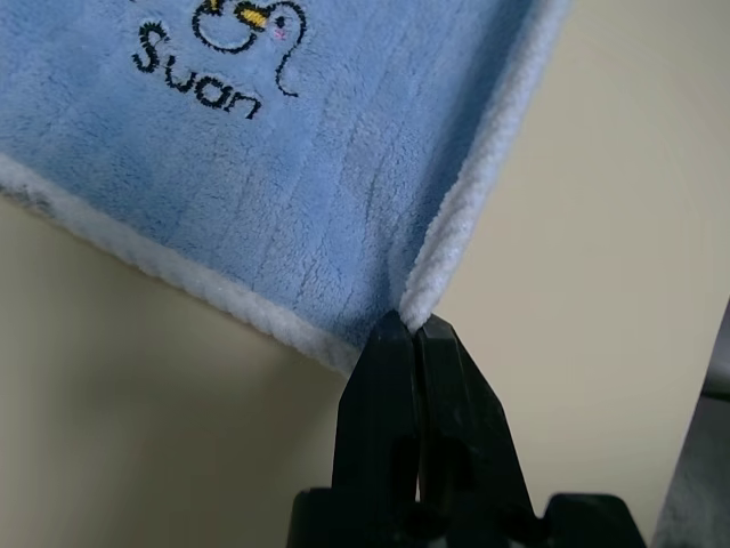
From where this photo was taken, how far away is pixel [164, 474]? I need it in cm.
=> 12.4 cm.
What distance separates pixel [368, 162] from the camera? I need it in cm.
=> 12.4 cm.
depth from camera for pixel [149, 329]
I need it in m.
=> 0.125 m.
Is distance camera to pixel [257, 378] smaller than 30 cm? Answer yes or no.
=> Yes.
